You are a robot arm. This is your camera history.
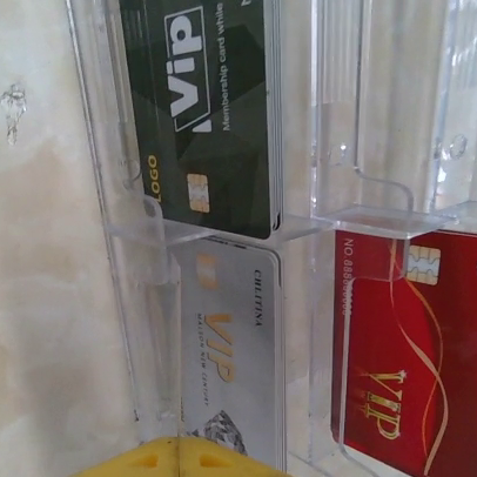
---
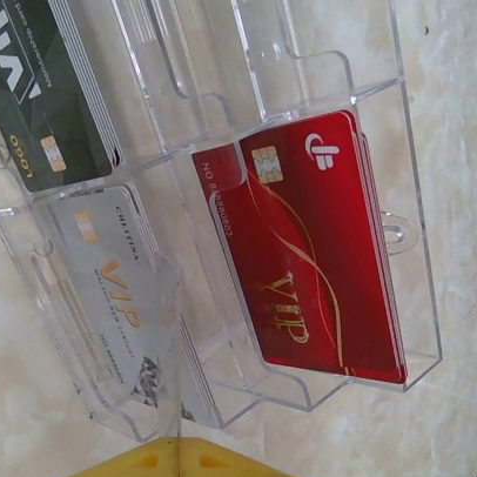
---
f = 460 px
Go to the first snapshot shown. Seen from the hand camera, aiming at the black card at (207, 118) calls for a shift up.
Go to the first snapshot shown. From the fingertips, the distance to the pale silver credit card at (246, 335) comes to 5.7 cm.
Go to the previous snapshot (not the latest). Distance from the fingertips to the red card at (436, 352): 8.9 cm.
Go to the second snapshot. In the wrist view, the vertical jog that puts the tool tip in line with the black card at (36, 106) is 6.1 cm up.
